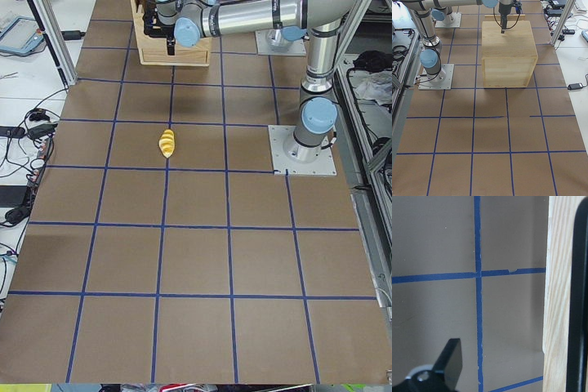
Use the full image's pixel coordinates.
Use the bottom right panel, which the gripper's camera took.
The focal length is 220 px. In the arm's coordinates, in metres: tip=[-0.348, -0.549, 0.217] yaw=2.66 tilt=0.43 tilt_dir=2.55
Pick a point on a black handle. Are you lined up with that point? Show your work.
Black handle: pixel (581, 300)
Where the gripper would land: (464, 285)
Error right in the image ≈ 0.016 m
Error up in the image ≈ 0.040 m (measured in the arm's xy plane; from this camera angle, the point appears below the landing spot)
Image right, in the arm's axes = (cos(yaw), sin(yaw)) = (cos(2.66), sin(2.66)) = (-0.886, 0.463)
Image up, in the arm's axes = (-sin(yaw), cos(yaw)) = (-0.463, -0.886)
Move = error right × image right + error up × image up = 0.016 × (-0.886, 0.463) + 0.040 × (-0.463, -0.886) = (-0.033, -0.028) m
Goal = tip + move = (-0.348, -0.549) + (-0.033, -0.028) = (-0.381, -0.577) m
Distance to move = √((-0.033)² + (-0.028)²) = 0.043 m
Lined up (within 0.02 m)? 0.043 ≥ 0.02, so no
